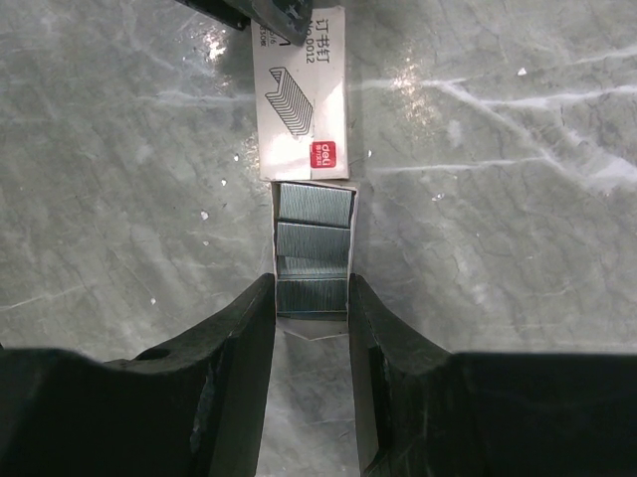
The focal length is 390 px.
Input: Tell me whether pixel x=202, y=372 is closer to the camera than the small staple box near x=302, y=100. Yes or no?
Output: yes
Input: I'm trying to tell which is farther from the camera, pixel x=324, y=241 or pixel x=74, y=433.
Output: pixel x=324, y=241
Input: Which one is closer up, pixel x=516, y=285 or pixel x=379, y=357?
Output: pixel x=379, y=357
